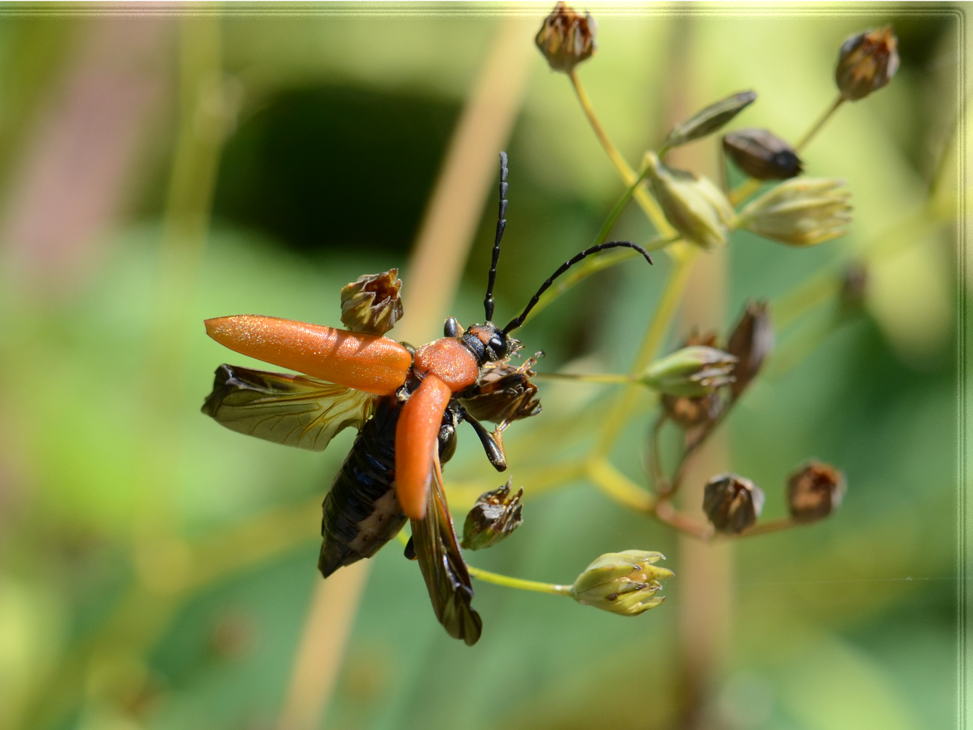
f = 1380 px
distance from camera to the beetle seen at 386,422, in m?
0.079 metres
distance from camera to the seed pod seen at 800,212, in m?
0.079 metres
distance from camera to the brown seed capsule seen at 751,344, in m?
0.083 metres
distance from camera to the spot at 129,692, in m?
0.105 metres
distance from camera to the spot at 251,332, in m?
0.077 metres
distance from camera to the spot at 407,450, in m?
0.073 metres
